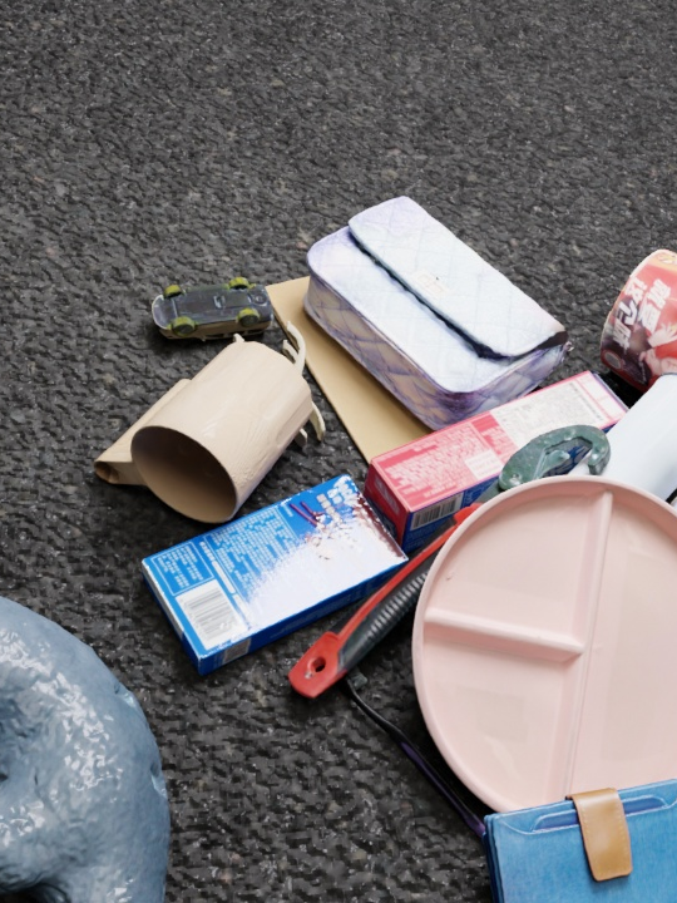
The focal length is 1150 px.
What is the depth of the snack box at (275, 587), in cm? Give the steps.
Edges: (167, 619), (378, 517)
Actual span across the view ≈ 15.8 cm
Apparent span = √((378 − 167)² + (619 − 517)²) = 234 px
Distance = focal length × actual span ÷ apparent span = 1150 × 15.8 ÷ 234 = 77.6 cm
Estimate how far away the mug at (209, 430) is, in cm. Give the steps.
Edges: (151, 492), (302, 356)
Actual span across the view ≈ 14.2 cm
Apparent span = √((302 − 151)² + (492 − 356)²) = 203 px
Distance = focal length × actual span ÷ apparent span = 1150 × 14.2 ÷ 203 = 80.4 cm
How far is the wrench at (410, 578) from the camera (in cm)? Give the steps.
Edges: (288, 677), (599, 429)
Actual span across the view ≈ 26.7 cm
Apparent span = √((599 − 288)² + (677 − 429)²) = 398 px
Distance = focal length × actual span ÷ apparent span = 1150 × 26.7 ÷ 398 = 77.1 cm
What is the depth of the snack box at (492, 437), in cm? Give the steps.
Edges: (377, 512), (598, 374)
Actual span across the view ≈ 19.5 cm
Apparent span = √((598 − 377)² + (512 − 374)²) = 261 px
Distance = focal length × actual span ÷ apparent span = 1150 × 19.5 ÷ 261 = 85.9 cm
